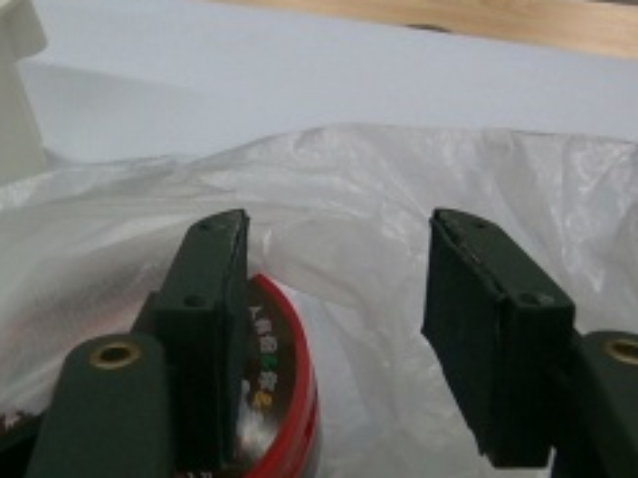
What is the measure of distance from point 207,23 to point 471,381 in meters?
0.338

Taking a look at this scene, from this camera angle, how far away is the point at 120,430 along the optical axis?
56 mm

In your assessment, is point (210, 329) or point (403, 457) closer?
point (210, 329)

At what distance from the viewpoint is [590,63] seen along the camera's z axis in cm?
30.7

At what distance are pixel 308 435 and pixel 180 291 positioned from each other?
0.124 ft

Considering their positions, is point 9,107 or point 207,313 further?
point 9,107

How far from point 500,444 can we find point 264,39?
311 millimetres

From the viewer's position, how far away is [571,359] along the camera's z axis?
7.3 centimetres

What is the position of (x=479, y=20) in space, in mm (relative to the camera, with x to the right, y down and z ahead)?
(104, -142, 385)

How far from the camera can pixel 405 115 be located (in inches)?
11.23

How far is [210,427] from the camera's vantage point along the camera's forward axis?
74mm

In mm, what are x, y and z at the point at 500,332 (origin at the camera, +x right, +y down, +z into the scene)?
(23, 12, 76)

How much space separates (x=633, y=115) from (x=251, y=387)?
25.1cm

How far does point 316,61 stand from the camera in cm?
32.8

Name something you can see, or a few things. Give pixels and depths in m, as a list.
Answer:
- red round tin (283, 378): 0.095 m

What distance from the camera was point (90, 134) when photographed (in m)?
0.296

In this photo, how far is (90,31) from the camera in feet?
1.234

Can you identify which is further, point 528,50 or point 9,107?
point 528,50
